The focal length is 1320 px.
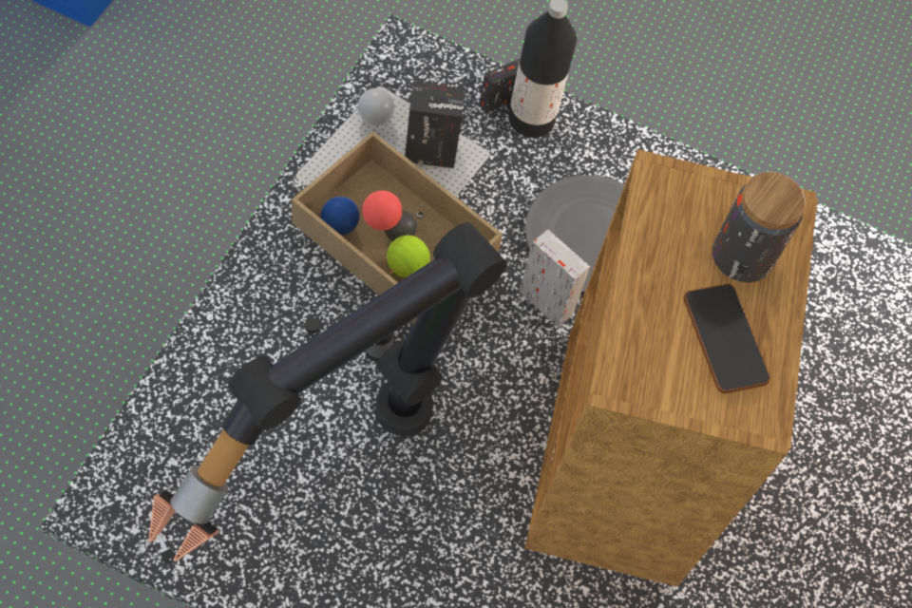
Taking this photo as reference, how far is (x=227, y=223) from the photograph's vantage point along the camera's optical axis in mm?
3326

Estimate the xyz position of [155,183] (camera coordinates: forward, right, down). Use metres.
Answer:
(3.362, -0.765, -0.306)

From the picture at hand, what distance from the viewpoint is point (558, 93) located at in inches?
91.59

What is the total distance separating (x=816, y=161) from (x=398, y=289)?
210.8cm

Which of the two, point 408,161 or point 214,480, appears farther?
point 408,161

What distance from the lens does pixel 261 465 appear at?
2.07m

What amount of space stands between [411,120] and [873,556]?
1040mm

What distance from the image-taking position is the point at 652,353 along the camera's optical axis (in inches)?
63.58

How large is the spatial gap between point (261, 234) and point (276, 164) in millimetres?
1184

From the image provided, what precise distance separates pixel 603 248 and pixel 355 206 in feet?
1.63

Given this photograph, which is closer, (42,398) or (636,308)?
(636,308)

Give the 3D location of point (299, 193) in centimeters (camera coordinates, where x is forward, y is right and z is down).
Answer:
(223.0, -26.4, -18.7)

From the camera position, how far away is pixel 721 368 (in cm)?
160.5

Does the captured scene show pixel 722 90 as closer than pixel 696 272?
No

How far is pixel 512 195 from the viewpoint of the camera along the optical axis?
2.36m

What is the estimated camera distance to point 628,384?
1.59 m

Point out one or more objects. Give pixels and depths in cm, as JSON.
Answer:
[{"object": "box", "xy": [499, 86], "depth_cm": 238.7}]

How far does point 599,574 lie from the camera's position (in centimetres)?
203.9
